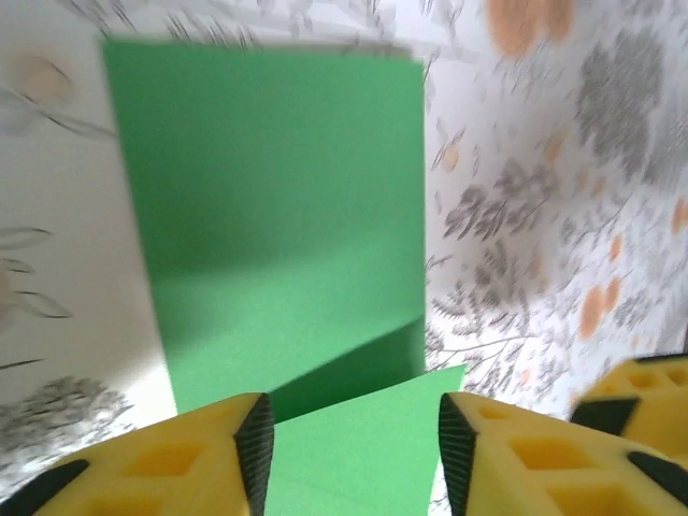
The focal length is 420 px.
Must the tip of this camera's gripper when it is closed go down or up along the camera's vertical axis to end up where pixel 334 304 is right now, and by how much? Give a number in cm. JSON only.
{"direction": "up", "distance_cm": 1.9}

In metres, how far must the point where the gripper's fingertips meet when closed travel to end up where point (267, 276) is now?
0.047

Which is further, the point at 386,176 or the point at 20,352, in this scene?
the point at 386,176

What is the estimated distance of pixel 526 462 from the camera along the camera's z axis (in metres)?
0.066

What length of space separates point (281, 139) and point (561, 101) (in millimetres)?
177

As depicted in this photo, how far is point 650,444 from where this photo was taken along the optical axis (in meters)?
0.149

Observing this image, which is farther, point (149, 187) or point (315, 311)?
point (315, 311)

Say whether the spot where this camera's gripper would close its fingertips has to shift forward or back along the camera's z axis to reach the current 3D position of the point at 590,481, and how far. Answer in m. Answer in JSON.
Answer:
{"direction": "back", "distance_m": 0.036}

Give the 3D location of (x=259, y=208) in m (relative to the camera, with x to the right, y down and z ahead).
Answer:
(-0.024, -0.014, 0.116)

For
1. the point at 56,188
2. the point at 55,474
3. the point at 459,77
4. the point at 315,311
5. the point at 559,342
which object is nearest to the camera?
the point at 55,474

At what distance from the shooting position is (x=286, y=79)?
0.115 metres

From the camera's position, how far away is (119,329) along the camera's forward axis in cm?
9.7

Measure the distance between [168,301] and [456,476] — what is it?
0.256ft

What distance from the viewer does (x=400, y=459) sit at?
17.7 cm

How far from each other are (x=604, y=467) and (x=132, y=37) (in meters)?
0.119

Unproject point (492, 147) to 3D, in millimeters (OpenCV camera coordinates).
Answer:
(65, -49, 186)

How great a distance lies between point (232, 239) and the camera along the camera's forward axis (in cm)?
11.2

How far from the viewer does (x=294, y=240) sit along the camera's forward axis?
125mm

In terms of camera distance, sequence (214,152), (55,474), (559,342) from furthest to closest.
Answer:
1. (559,342)
2. (214,152)
3. (55,474)

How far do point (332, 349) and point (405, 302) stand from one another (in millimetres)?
37

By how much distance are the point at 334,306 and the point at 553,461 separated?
82 mm

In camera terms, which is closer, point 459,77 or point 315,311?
point 315,311

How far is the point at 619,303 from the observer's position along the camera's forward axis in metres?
0.343

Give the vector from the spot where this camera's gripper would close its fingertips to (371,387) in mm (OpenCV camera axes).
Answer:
(7, 14, 64)

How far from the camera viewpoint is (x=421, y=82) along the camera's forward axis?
150 mm

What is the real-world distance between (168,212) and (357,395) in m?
0.094

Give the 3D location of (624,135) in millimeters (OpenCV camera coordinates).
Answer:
(193, -86, 289)
